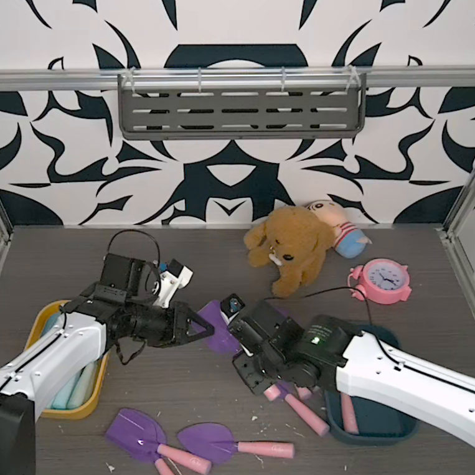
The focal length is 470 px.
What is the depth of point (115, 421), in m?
0.885
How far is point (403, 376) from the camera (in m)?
0.506
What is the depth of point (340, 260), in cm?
114.2
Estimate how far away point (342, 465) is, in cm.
85.6
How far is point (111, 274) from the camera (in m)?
0.722
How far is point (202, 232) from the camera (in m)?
1.270
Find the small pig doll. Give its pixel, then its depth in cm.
(351, 241), 111.9 cm
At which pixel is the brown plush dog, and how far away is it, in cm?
(294, 241), 97.0 cm
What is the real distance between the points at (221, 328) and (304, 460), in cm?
39.2
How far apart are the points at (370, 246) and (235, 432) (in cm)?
56.9
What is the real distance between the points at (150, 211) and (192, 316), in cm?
49.8
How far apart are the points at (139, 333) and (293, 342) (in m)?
0.262
